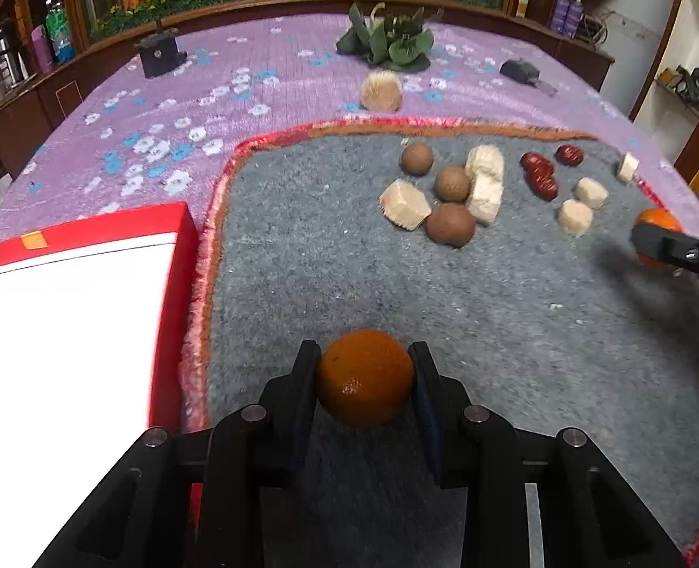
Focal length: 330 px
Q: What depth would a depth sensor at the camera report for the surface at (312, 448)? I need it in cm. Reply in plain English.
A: 11.7 centimetres, roughly.
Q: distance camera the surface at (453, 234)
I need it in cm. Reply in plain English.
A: I'd say 16.7 centimetres.
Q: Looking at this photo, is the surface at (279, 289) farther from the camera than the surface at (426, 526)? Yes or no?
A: yes
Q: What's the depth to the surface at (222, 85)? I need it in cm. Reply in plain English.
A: Roughly 31.3 centimetres from the viewpoint.
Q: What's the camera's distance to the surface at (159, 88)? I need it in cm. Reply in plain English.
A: 32.5 centimetres or so.
